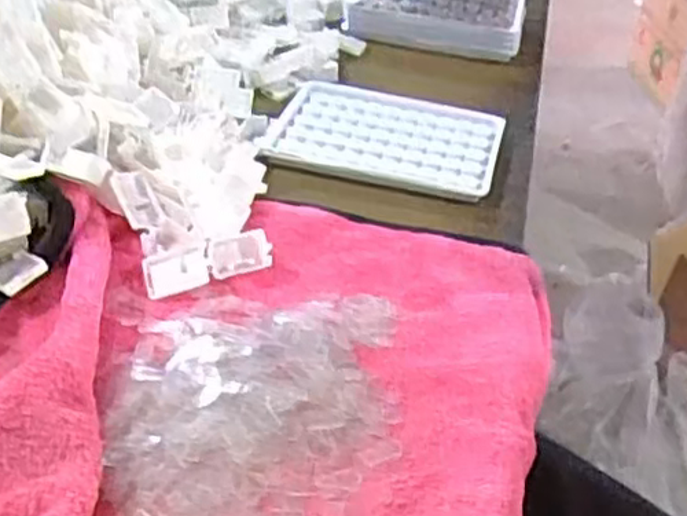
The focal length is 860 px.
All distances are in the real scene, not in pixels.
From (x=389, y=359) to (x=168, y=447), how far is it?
0.322 feet

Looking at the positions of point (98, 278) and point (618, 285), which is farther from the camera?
point (618, 285)

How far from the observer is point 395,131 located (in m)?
0.512

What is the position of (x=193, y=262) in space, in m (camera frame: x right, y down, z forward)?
(-0.066, 0.002, 0.387)

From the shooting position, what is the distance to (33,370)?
12.01 inches

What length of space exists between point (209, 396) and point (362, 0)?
371mm

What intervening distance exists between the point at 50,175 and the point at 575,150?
1.758m

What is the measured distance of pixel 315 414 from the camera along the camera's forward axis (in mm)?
331

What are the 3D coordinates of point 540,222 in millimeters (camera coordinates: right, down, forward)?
(379, -69, 1626)

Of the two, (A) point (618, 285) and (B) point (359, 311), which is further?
(A) point (618, 285)

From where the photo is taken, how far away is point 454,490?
313 mm

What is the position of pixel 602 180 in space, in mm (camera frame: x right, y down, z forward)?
(584, -174, 1901)

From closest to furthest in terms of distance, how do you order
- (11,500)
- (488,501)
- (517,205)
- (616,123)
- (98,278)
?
(11,500), (488,501), (98,278), (517,205), (616,123)

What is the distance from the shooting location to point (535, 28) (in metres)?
0.669

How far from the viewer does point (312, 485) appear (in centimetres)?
30.9

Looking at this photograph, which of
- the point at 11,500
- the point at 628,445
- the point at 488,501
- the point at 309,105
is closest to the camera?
the point at 11,500

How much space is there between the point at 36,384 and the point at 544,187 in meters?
1.540

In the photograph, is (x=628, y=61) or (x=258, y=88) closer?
(x=258, y=88)

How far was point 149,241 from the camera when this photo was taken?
0.401 metres

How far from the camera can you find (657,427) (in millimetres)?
1095

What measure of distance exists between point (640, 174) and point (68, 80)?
1.757 metres

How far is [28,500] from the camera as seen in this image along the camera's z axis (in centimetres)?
27.7

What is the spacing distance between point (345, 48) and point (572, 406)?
668mm
